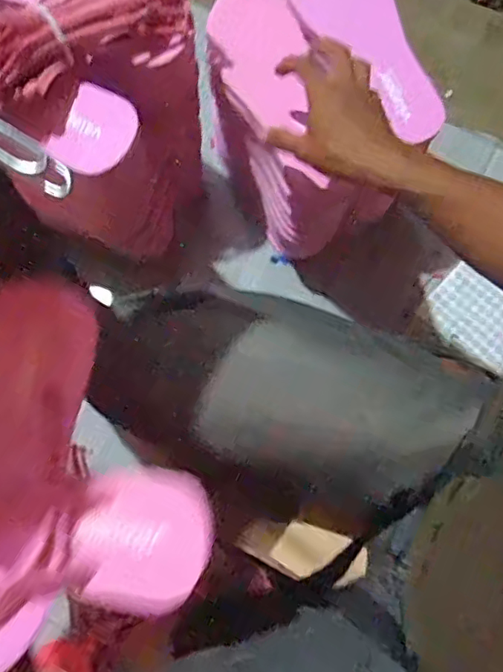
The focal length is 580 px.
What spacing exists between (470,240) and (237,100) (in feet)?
0.901

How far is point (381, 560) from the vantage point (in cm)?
46.3

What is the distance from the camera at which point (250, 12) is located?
0.560 m

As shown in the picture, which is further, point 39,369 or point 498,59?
point 498,59

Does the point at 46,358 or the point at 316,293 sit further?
the point at 316,293

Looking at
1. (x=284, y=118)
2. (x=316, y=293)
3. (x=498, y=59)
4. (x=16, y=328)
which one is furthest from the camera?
(x=498, y=59)

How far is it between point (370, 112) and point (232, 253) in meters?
0.314

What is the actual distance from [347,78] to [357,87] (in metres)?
0.011

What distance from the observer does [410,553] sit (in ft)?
1.506

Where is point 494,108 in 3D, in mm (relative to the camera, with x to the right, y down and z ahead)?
(431, -405, 1030)

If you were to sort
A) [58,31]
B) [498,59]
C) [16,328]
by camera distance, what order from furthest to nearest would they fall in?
[498,59], [58,31], [16,328]

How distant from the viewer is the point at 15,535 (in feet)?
1.115

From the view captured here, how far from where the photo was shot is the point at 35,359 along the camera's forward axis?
0.353 m

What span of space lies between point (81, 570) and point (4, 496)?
6.4 cm

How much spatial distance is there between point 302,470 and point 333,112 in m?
0.287

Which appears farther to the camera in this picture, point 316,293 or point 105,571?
point 316,293

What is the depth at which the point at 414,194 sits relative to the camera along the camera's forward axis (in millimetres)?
421

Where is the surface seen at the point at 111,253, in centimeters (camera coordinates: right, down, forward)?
(-17.1, -10.1, 68.8)

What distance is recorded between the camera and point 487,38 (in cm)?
98.7

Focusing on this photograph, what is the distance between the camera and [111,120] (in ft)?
1.536

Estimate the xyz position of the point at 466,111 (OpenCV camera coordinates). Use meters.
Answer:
(0.387, -0.406, 1.043)

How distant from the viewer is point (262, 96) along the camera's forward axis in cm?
54.2

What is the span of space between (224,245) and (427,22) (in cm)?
61.1
